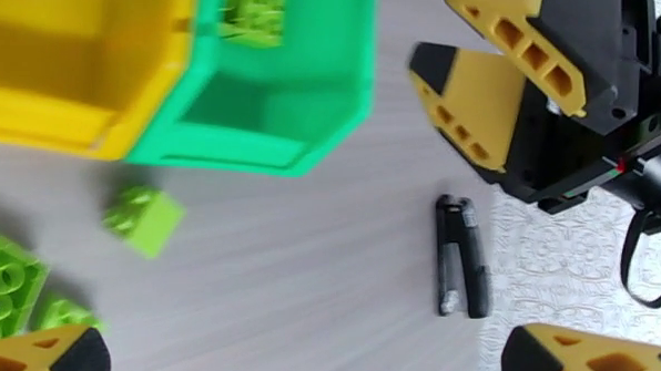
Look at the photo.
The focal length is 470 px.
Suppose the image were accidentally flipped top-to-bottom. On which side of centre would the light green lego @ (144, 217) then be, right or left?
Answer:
Left.
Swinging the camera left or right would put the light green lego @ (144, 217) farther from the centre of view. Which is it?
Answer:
Right.
